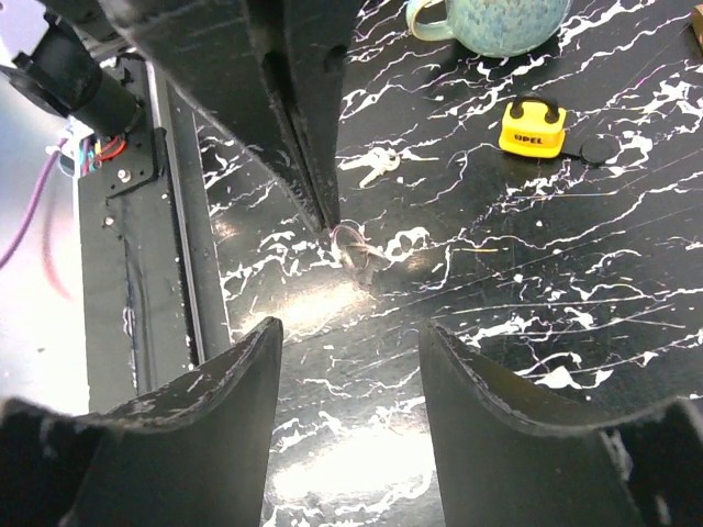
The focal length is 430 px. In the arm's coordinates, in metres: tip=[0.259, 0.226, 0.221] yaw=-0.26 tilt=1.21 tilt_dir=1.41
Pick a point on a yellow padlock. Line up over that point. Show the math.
Yellow padlock: at (533, 132)
Spot straight below the gripper: (421, 375)
Gap right in the image ≈ 0.102 m
Gap up in the image ≈ 0.177 m
Image right, in the arm's axes = (cos(yaw), sin(yaw)) = (cos(-0.26), sin(-0.26)) = (0.966, -0.257)
Image up, in the arm's axes = (-sin(yaw), cos(yaw)) = (0.257, 0.966)
Move = gap right · image right + gap up · image up = 0.102 · (0.966, -0.257) + 0.177 · (0.257, 0.966) = (0.144, 0.145) m
Target = tip + move = (0.259, 0.226) + (0.144, 0.145) = (0.403, 0.371) m
Length of the move = √(0.144² + 0.145²) = 0.204 m
Lined up before moving (within 0.02 m)? 0.204 ≥ 0.02, so no
